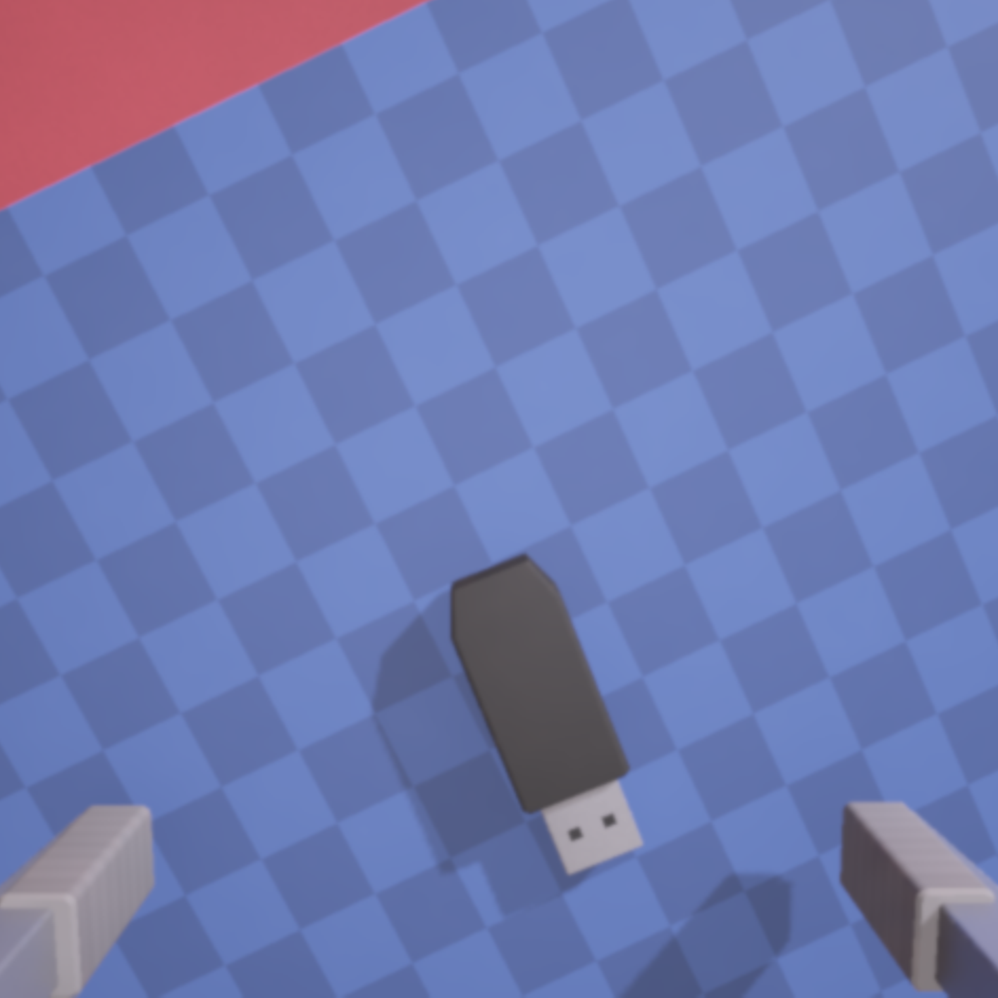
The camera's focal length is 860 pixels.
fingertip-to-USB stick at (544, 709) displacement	Right 0.007 m, up 0.020 m, back 0.001 m
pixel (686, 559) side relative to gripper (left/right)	Right
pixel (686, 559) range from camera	0.128 m
